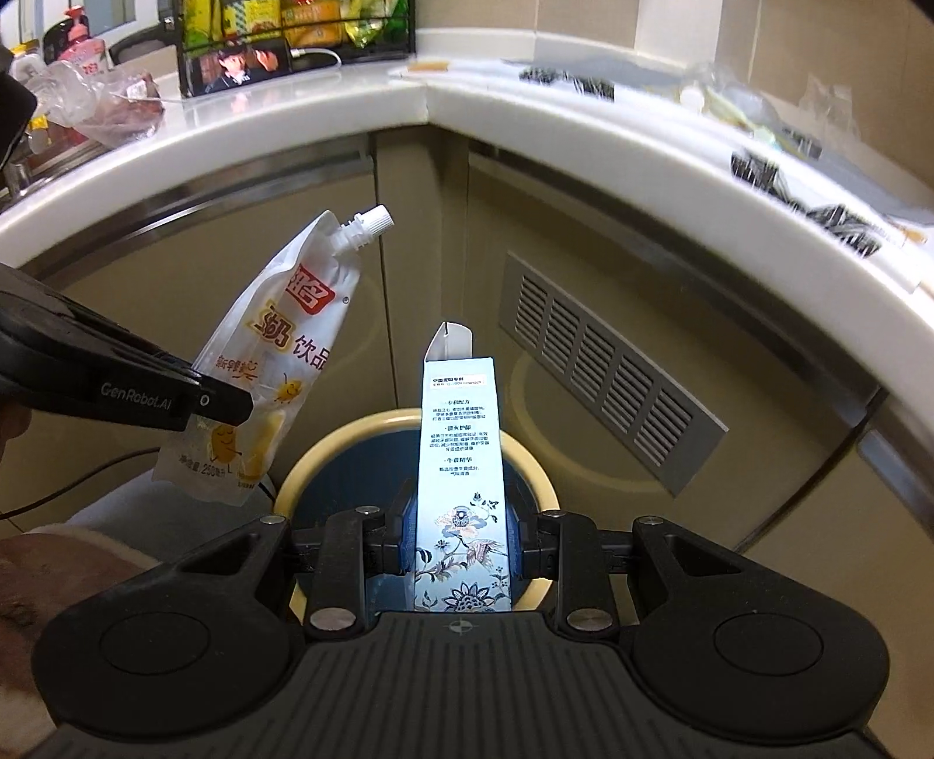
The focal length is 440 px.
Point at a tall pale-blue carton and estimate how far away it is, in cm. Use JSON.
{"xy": [462, 456], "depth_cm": 13.2}
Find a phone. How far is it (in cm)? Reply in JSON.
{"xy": [246, 68], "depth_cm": 47.5}
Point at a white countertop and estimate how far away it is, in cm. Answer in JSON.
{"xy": [584, 117], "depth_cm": 21.0}
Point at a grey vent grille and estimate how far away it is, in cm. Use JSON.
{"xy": [607, 362], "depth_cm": 31.0}
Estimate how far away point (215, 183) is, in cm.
27.8
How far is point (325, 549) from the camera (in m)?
0.078
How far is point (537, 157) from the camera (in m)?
0.252
